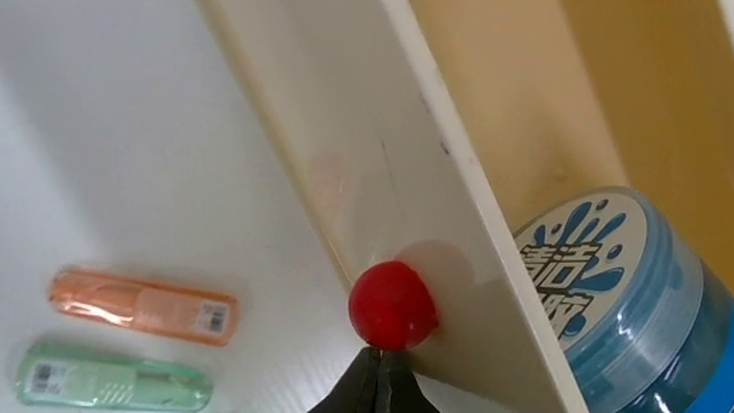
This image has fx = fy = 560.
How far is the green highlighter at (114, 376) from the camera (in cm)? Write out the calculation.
Real span: about 2.5 cm
Edges: (112, 408), (116, 354)
Apparent span = sqrt((116 - 112)^2 + (408 - 354)^2) = 54 px
Distance from the camera = focal length * real span / apparent span = 560 * 2.5 / 54 = 25.9 cm
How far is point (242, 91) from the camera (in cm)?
29.8
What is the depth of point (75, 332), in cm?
26.5
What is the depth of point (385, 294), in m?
0.120
